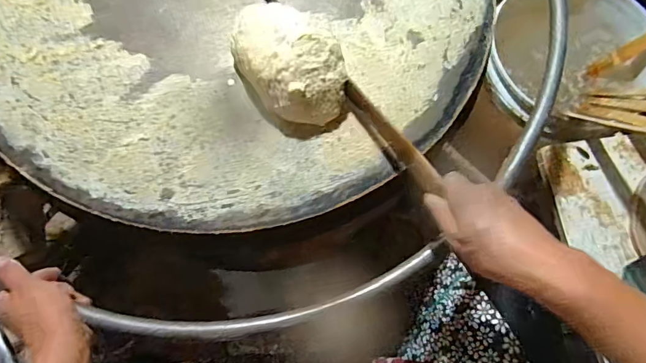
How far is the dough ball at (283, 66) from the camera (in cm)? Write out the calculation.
Edges: (291, 6), (292, 125)
Physical size ≈ 12.3 cm
Size in the image = √((292 − 291)² + (125 − 6)²) = 119 px
Focal length ≈ 440 px
Distance from the camera = focal length × physical size ÷ size in the image = 440 × 12.3 ÷ 119 = 45.5 cm
